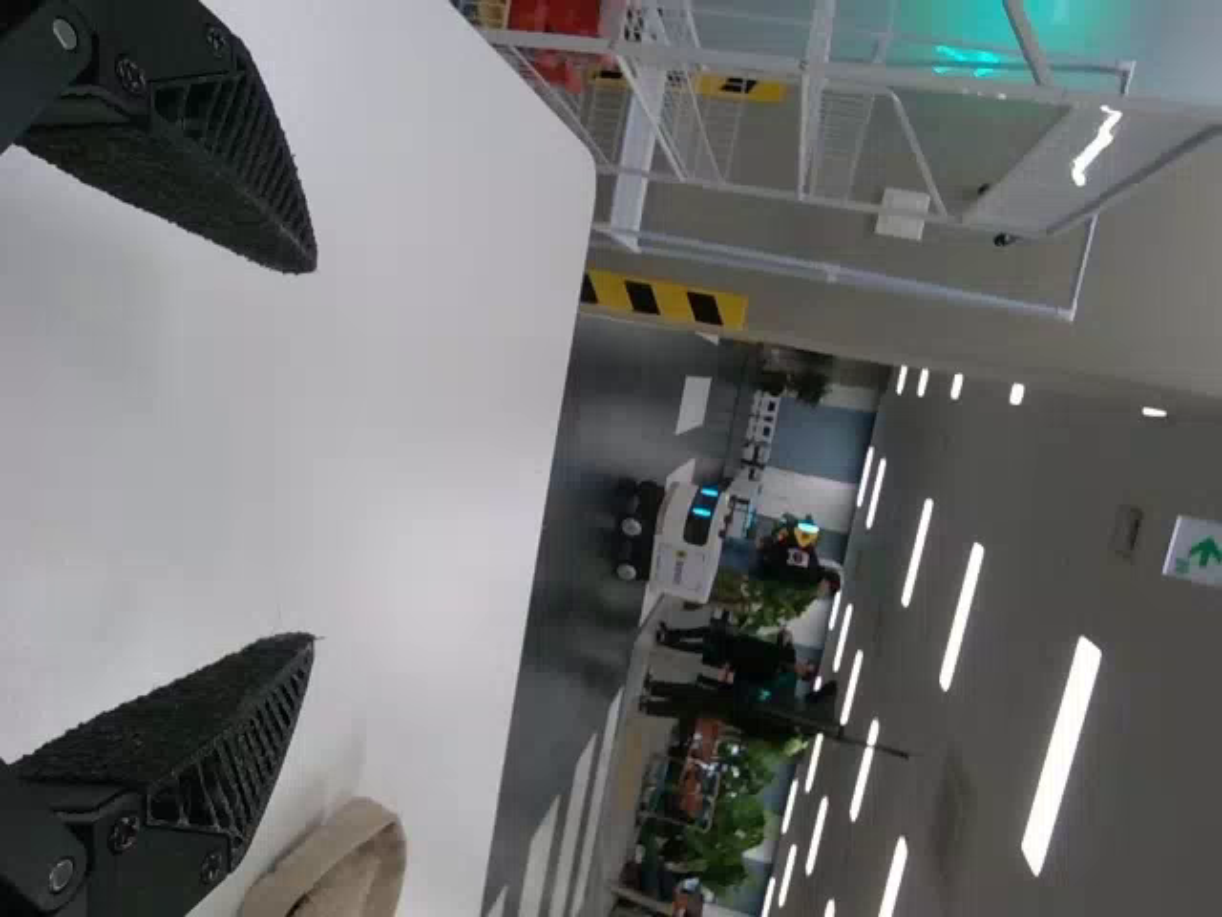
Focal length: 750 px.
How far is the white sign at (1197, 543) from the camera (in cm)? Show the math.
Actual size ≈ 22.4 cm
Edge pixels: (1191, 579), (1202, 519)
Apparent size = √((1202 - 1191)² + (579 - 519)²) = 61 px
Depth = focal length · actual size / apparent size = 750 · 22.4 / 61 = 275.4 cm
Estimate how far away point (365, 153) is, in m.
0.308
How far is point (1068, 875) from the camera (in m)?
3.475
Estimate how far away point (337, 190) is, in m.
0.295
